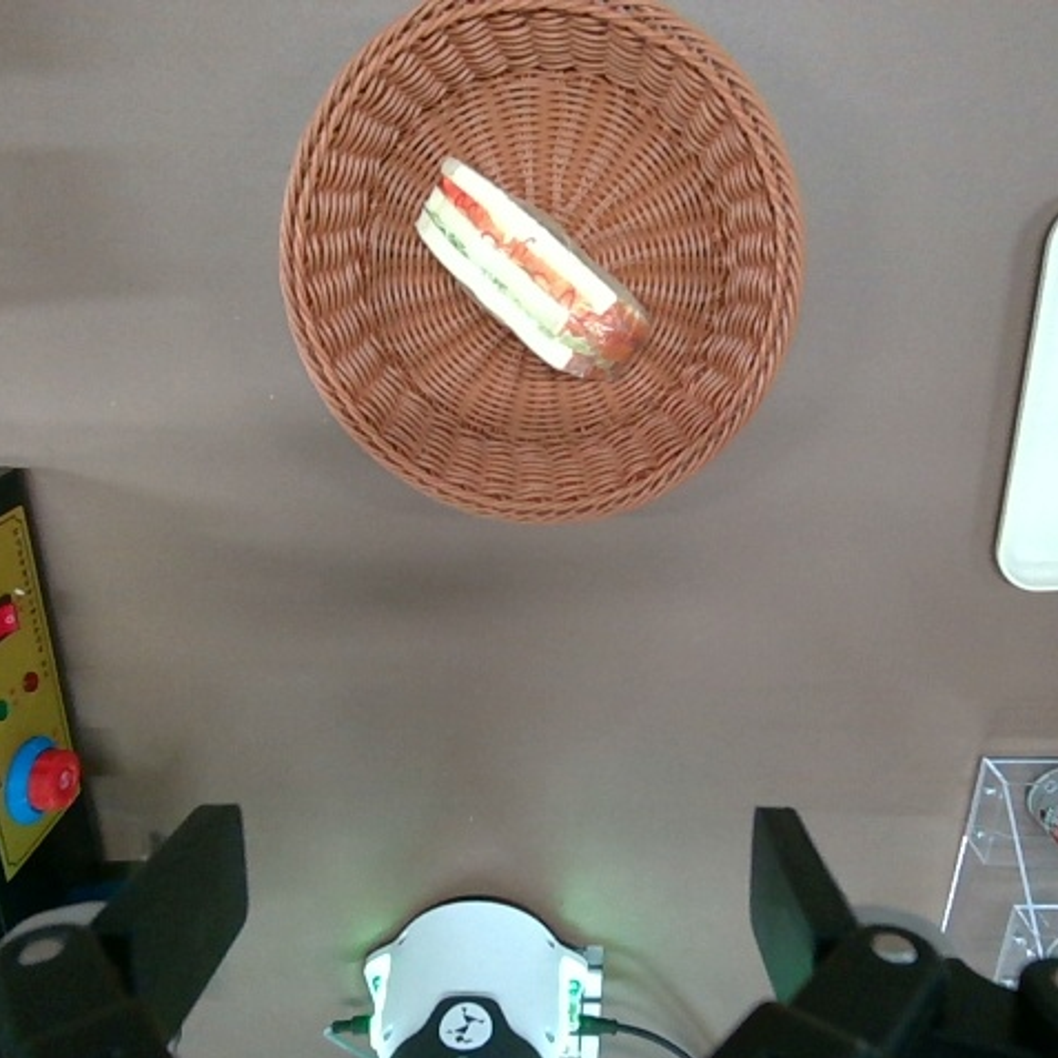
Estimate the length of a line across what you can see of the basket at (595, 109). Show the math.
True size ≈ 29.0 cm
Edge pixels: (282, 261), (801, 261)
Size in the image = 801 - 282 = 519 px
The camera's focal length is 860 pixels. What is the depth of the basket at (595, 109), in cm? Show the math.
Depth = focal length · true size / size in the image = 860 · 29.0 / 519 = 48.1 cm
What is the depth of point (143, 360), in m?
0.55
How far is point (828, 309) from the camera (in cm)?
54.6
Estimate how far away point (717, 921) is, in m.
0.73
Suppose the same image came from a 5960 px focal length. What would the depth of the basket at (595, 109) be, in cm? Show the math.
Depth = focal length · true size / size in the image = 5960 · 29.0 / 519 = 333.0 cm
